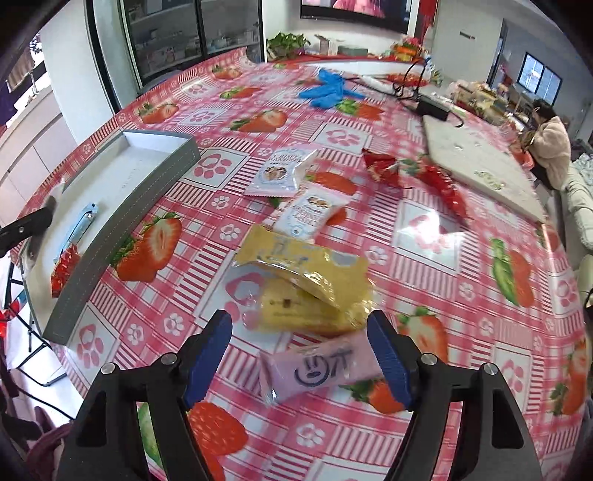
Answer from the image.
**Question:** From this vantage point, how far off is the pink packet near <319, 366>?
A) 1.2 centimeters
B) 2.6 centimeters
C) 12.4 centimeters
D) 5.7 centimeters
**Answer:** C

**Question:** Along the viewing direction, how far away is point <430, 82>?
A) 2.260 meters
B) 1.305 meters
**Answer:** A

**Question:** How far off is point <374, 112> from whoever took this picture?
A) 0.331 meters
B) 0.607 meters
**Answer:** A

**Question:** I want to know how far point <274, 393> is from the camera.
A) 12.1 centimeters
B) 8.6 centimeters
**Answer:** A

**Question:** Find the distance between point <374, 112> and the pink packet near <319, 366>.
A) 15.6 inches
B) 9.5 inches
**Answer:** A

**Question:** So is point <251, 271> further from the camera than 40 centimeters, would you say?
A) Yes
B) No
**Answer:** B

